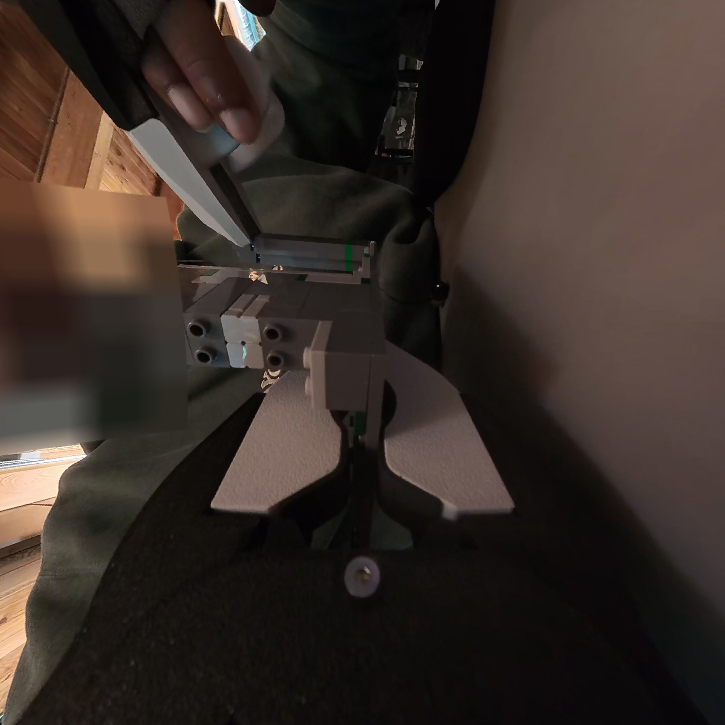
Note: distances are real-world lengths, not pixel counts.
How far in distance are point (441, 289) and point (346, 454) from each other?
18.6 centimetres

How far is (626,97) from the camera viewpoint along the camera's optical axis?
0.08 metres

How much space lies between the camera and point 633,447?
0.07m

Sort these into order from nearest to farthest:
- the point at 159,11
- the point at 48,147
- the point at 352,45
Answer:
the point at 159,11, the point at 352,45, the point at 48,147

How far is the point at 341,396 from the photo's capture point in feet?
0.24

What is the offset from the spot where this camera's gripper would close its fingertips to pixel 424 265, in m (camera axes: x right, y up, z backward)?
(0.051, 0.073, -0.110)

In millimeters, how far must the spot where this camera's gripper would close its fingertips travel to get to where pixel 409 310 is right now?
112

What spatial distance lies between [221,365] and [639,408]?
105 mm

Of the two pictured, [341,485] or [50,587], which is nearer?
[341,485]

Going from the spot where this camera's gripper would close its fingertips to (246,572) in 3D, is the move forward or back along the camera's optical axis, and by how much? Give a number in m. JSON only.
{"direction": "back", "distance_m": 0.094}

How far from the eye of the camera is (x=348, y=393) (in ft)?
0.24

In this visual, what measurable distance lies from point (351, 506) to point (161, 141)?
0.499 ft

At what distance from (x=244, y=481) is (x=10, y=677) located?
4.24m

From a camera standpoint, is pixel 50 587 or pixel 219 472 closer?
pixel 219 472

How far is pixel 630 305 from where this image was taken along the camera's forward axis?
0.07 m

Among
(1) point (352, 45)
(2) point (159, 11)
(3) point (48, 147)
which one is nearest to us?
(2) point (159, 11)

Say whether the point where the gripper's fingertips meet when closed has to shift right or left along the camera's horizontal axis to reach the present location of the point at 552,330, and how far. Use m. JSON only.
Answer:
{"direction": "right", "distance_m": 0.064}

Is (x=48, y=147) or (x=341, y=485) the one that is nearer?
(x=341, y=485)

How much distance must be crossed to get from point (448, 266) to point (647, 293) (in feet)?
0.58

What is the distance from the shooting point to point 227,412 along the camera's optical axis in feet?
0.85

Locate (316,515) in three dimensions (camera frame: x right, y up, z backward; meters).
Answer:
(-0.011, -0.036, -0.071)

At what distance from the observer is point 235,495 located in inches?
2.59

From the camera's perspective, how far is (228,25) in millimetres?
4330

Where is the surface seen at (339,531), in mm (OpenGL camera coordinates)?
(-18, -130, -233)

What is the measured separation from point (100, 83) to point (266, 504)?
0.489 ft

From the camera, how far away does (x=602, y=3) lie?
8.7 centimetres

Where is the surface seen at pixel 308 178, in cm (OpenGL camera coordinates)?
(-5.4, 18.2, -30.1)
